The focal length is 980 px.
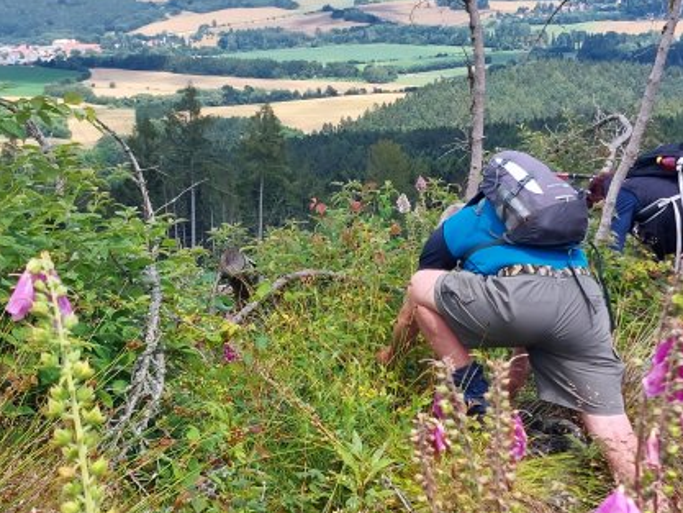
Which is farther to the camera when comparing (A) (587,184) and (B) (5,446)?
(A) (587,184)

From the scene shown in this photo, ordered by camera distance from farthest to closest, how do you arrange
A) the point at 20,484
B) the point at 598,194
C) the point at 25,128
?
the point at 598,194
the point at 25,128
the point at 20,484

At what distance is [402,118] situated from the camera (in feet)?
234

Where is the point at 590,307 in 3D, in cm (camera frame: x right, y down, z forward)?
(122, 25, 492)

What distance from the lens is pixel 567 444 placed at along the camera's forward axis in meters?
5.40

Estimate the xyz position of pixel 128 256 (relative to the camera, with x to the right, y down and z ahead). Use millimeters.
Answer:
(-1112, 0, 5081)

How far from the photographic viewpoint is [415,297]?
5.13 meters

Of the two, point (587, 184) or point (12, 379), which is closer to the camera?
point (12, 379)

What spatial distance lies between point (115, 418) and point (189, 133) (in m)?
45.2

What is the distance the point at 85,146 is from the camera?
20.3 ft

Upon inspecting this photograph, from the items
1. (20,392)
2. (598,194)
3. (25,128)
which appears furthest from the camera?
(598,194)

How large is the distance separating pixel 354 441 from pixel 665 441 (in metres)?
2.57

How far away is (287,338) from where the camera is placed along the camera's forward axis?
5.58m

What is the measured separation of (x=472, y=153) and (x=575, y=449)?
2427 mm

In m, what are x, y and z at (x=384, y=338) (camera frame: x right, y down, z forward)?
(0.25, 0.49, 5.91)

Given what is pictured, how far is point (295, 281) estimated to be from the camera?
6.82 metres

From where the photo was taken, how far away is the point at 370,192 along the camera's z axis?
8.25 meters

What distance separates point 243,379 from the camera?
16.3 ft

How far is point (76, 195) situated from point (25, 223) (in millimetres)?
509

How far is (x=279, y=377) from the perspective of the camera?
5047 mm

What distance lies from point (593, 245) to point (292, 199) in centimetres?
4060

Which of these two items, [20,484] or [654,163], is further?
[654,163]

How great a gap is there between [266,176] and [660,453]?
46.7 m
